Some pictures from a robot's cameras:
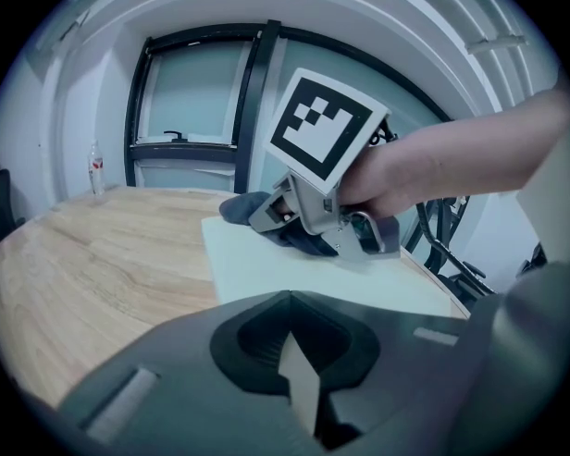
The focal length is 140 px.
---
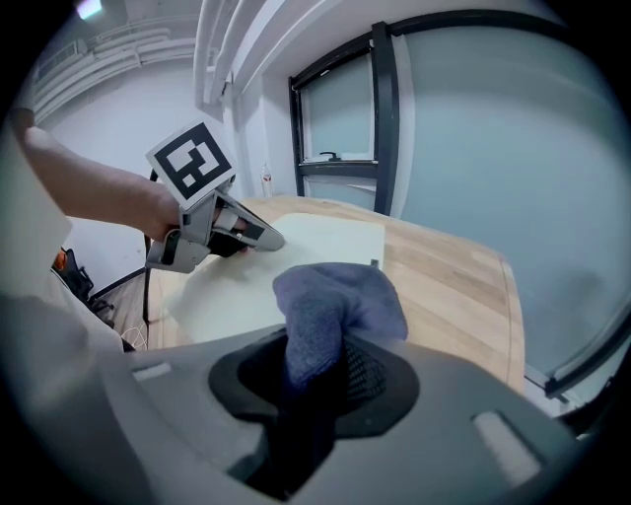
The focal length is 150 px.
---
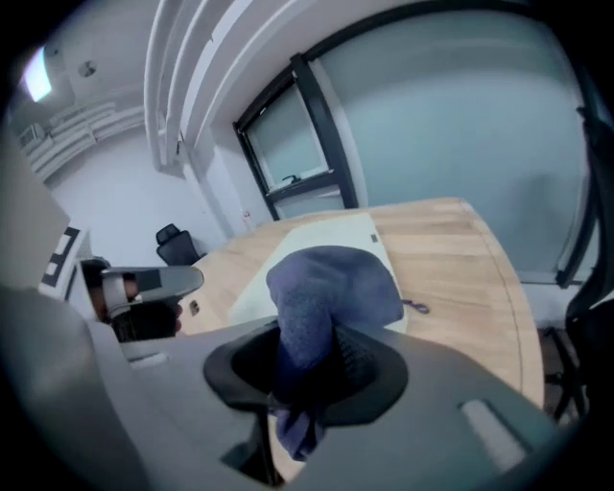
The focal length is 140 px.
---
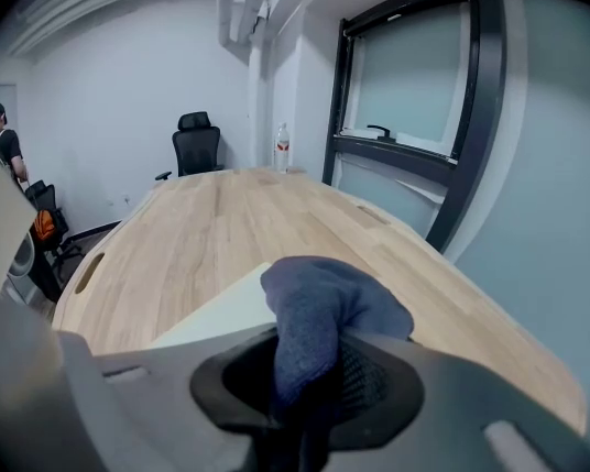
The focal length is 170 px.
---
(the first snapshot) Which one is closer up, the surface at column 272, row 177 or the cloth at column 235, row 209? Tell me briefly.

I'd say the cloth at column 235, row 209.

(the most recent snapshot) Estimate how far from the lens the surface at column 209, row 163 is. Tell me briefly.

About 1641 mm from the camera.

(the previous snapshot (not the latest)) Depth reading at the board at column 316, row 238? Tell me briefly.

Somewhere near 343 mm.

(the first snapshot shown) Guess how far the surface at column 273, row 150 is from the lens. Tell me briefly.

The surface at column 273, row 150 sits about 109 mm away.

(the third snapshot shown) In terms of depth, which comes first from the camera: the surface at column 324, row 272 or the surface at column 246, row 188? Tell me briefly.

That would be the surface at column 324, row 272.

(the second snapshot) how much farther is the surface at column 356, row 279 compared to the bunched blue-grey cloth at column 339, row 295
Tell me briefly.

Around 21 mm deeper.

